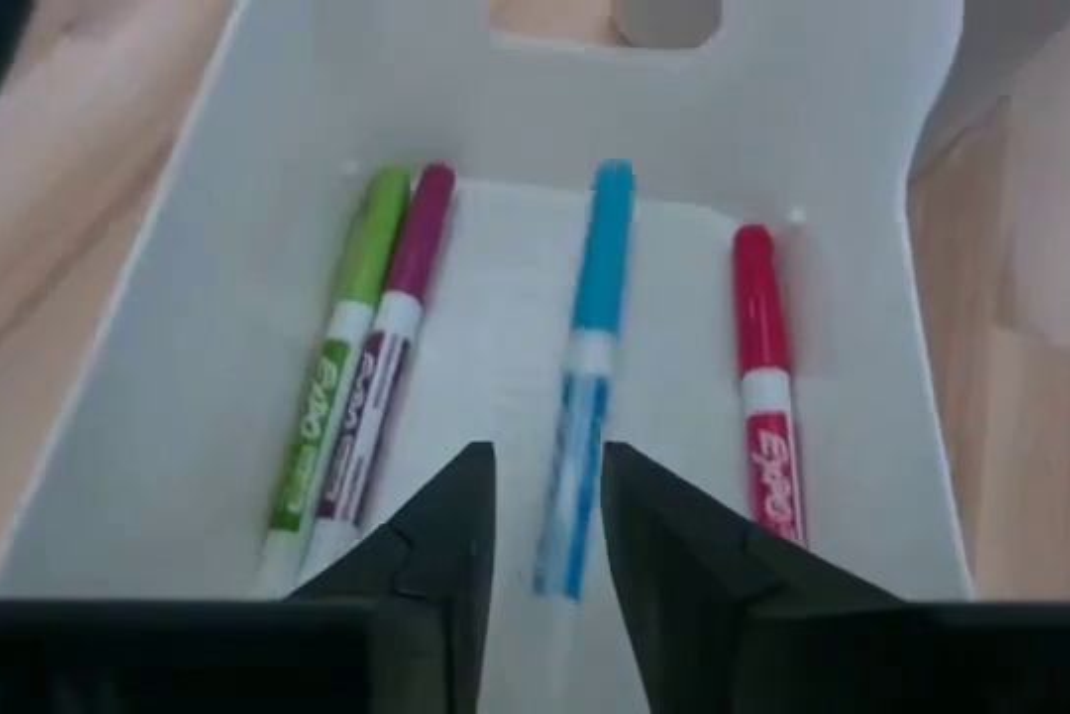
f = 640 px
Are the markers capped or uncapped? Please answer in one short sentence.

The markers are capped.

Give the depth of the blue marker at <587, 377> relative to the camera. (in inches) A rough figure will do.

Roughly 6 inches from the viewpoint.

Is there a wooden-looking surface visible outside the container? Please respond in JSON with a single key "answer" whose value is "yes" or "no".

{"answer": "yes"}

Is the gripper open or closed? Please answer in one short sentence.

The gripper is open.

What's the z-distance of the light green marker at <331, 385> from the camera? (in inches) A rough figure will do.

I'd say 6 inches.

